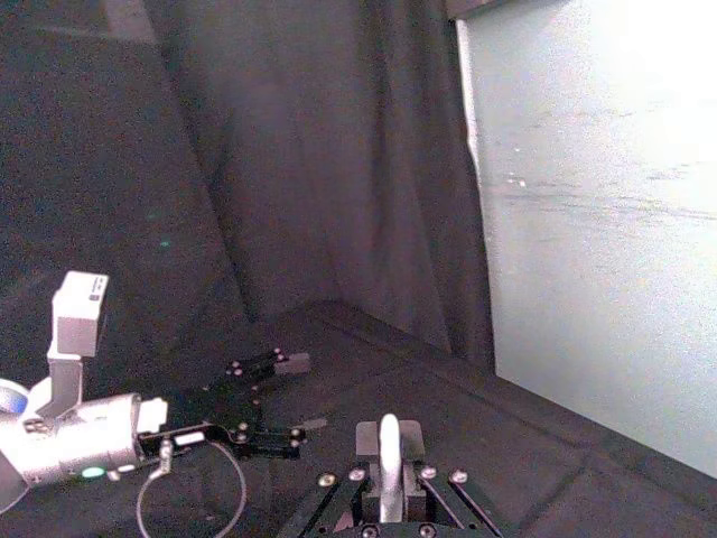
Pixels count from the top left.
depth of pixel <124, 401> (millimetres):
356
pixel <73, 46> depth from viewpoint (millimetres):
638
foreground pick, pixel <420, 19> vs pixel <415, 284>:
pixel <420, 19>
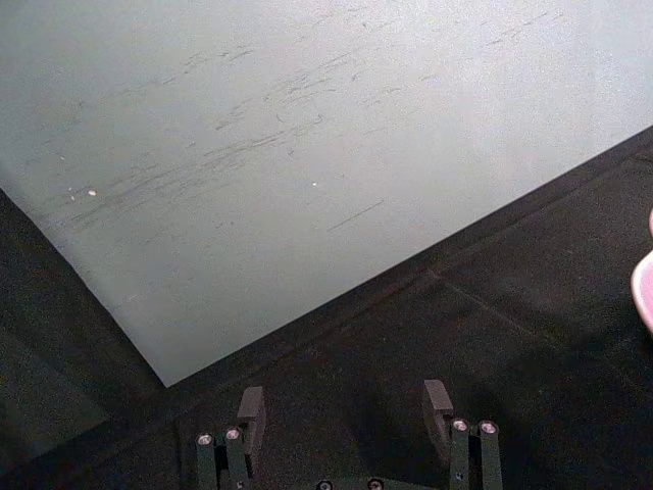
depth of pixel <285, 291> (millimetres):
766
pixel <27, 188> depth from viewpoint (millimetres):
581
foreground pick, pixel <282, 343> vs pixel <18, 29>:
pixel <282, 343>
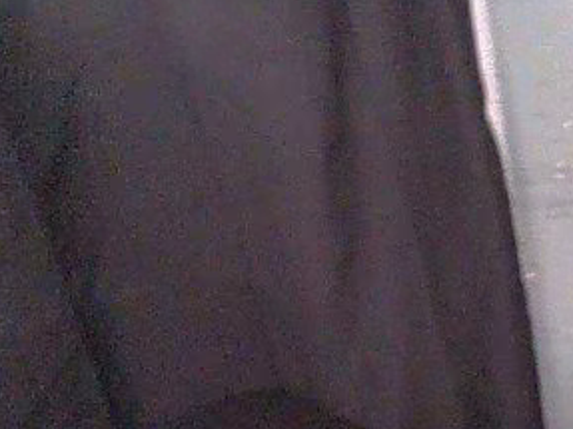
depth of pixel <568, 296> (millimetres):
872
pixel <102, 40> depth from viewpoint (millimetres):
839
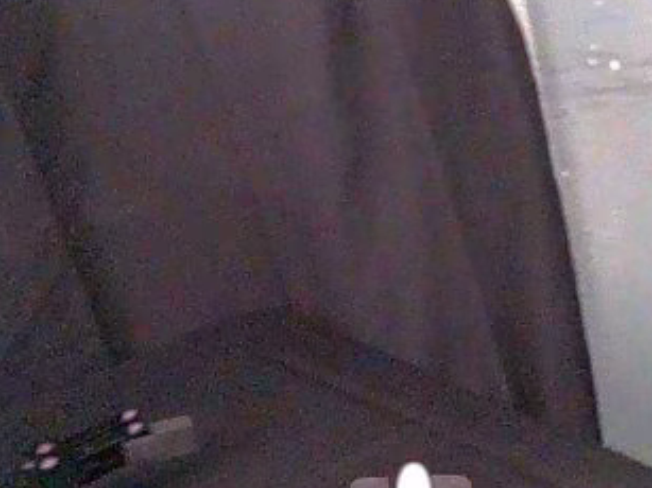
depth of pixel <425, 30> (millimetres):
842
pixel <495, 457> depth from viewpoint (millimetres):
543
